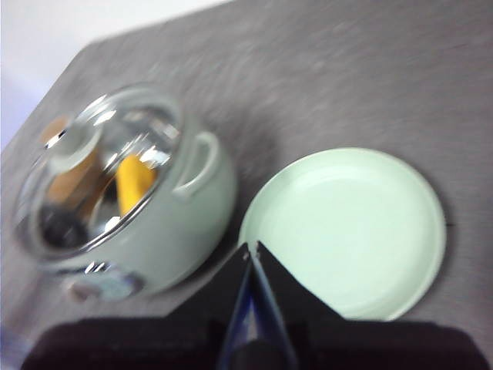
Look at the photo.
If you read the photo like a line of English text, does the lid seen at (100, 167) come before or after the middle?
before
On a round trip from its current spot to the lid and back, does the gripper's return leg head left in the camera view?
no
